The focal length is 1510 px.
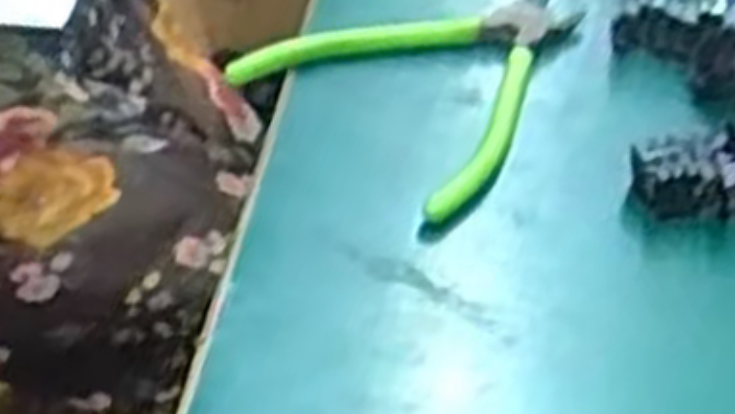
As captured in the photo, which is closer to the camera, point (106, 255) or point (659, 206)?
point (659, 206)

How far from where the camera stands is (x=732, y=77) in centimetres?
57.4

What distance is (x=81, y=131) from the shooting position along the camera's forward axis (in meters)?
0.869

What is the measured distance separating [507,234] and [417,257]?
0.034 metres

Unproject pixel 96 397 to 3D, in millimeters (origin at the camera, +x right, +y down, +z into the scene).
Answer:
(-172, 121, 952)

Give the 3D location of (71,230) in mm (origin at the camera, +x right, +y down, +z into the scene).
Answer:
(-172, 14, 876)

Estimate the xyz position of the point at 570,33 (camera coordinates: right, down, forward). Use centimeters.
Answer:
(8.1, -6.9, 61.1)

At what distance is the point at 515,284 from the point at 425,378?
0.175ft

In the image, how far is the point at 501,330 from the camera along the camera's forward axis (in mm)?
492

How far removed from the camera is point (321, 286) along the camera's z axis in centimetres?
50.7

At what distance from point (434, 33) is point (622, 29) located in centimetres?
7.4

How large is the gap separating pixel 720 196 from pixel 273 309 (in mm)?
159

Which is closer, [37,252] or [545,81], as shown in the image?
[545,81]

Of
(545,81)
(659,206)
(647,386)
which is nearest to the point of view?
(647,386)

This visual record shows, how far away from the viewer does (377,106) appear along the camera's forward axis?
583mm

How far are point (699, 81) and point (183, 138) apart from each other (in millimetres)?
413

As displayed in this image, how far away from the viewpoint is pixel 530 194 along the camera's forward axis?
1.777 feet

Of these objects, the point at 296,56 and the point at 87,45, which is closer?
the point at 296,56

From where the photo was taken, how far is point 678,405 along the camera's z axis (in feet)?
1.552

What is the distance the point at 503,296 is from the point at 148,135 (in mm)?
443

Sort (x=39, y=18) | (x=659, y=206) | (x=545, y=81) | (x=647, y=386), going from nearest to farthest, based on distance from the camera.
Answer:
(x=647, y=386), (x=659, y=206), (x=545, y=81), (x=39, y=18)

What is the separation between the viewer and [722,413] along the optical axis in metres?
0.472

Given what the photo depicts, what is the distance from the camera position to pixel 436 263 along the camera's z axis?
517 mm
